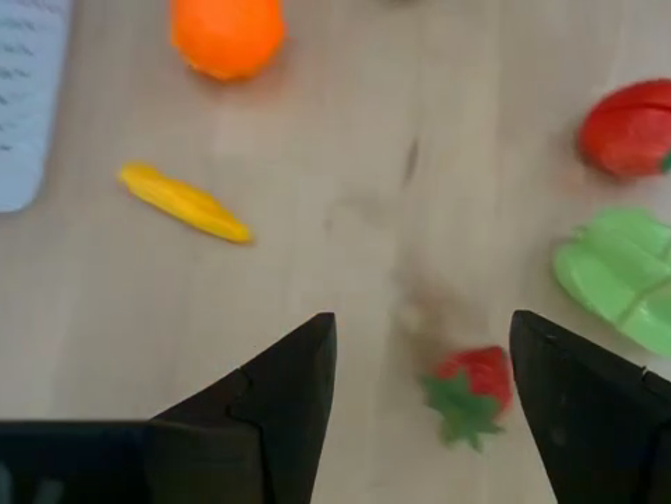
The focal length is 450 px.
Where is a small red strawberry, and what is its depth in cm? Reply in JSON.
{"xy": [469, 384], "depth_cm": 19.1}
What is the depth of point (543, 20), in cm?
24.3
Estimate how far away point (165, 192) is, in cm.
20.1
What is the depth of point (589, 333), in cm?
21.1
